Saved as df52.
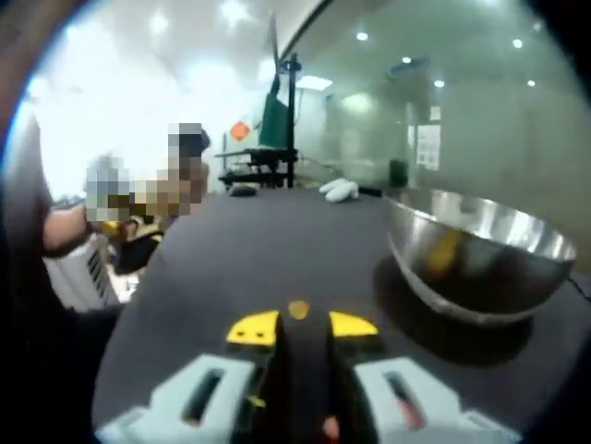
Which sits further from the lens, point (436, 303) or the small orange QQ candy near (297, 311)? small orange QQ candy near (297, 311)
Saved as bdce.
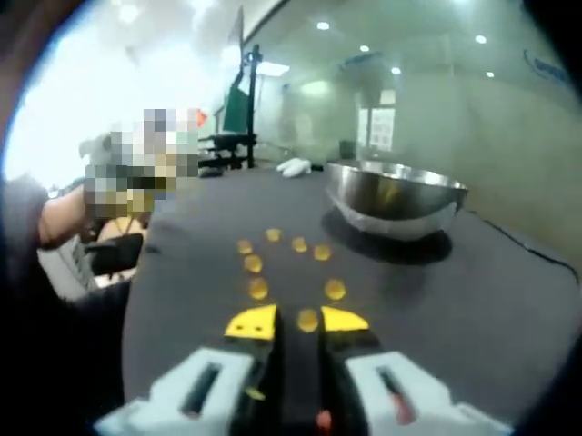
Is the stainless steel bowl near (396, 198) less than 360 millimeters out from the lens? yes
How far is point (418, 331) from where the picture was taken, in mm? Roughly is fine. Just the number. 102
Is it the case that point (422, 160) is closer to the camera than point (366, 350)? no
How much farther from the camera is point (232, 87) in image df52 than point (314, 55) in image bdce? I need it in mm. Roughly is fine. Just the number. 1542
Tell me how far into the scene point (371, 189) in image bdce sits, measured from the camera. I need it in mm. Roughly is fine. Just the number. 165
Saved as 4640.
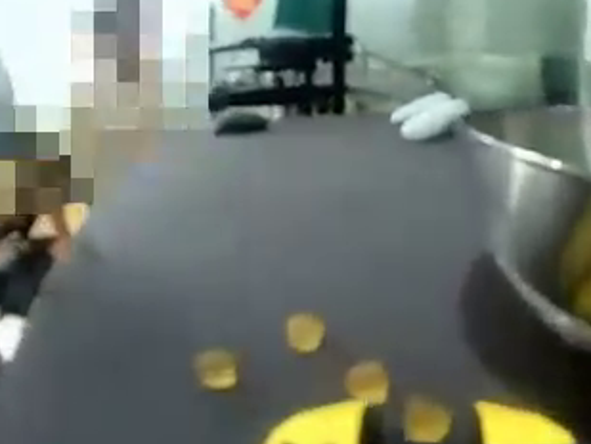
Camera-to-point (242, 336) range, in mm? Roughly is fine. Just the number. 179
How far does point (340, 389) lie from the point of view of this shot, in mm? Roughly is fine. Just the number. 141
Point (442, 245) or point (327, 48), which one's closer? point (442, 245)
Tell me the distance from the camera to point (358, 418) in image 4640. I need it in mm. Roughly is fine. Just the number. 95
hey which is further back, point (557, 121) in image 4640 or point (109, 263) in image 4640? point (109, 263) in image 4640
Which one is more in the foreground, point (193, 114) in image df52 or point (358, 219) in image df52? point (358, 219) in image df52
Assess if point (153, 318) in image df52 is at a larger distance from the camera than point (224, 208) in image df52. no
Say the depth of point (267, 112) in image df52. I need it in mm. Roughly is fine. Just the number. 767
